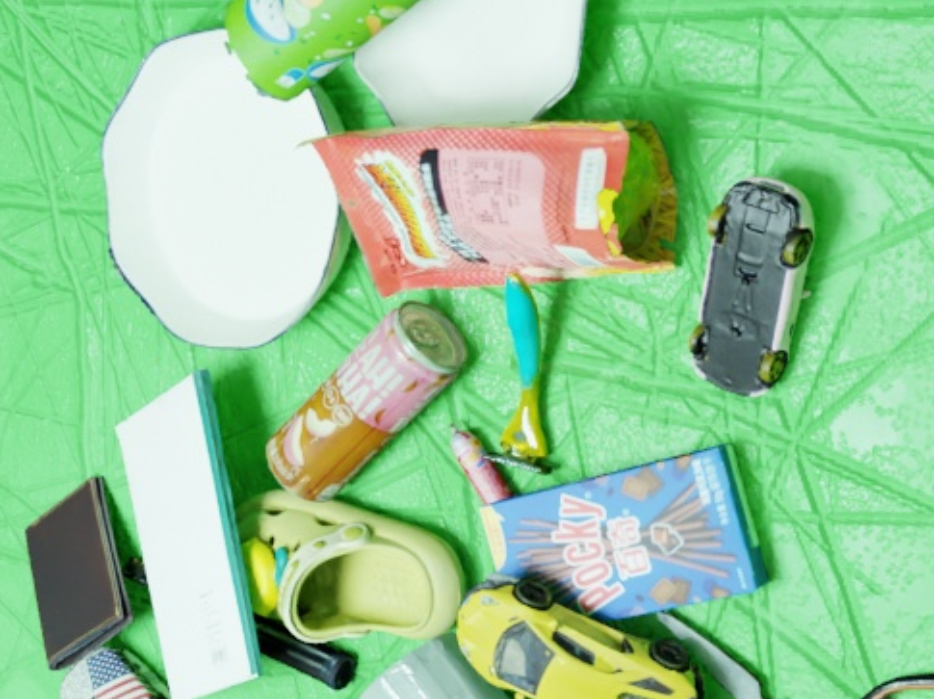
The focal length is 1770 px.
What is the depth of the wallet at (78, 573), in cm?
132.5
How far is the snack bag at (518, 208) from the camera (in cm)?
101.9
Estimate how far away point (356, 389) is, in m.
1.094
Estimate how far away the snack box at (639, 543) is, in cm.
103.7
